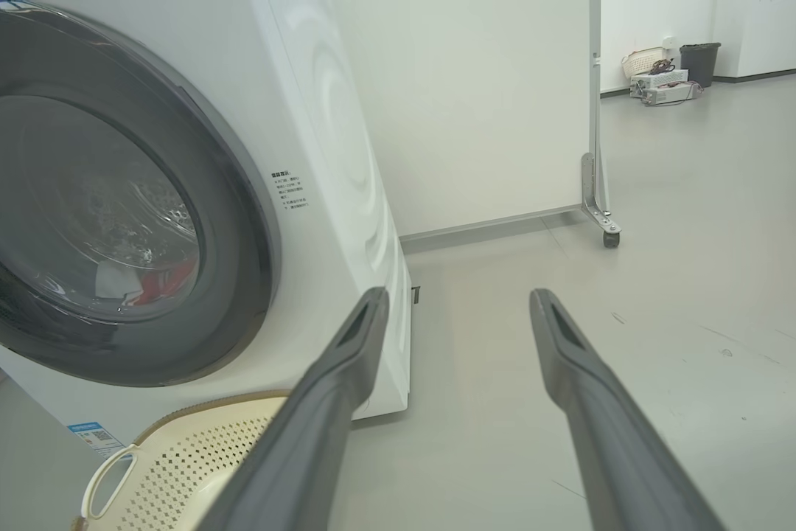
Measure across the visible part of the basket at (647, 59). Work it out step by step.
Actual size: about 30.8 cm
Edge pixels: (623, 68), (664, 53)
Apparent size = sqrt((664 - 623)^2 + (68 - 53)^2) = 44 px
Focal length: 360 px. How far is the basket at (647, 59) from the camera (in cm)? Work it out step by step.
Distance = focal length * actual size / apparent size = 360 * 30.8 / 44 = 252.0 cm
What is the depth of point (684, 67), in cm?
237.2
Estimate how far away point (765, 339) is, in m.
0.669
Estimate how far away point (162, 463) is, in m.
0.538
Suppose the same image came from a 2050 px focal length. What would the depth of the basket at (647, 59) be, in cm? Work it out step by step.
Distance = focal length * actual size / apparent size = 2050 * 30.8 / 44 = 1435.0 cm
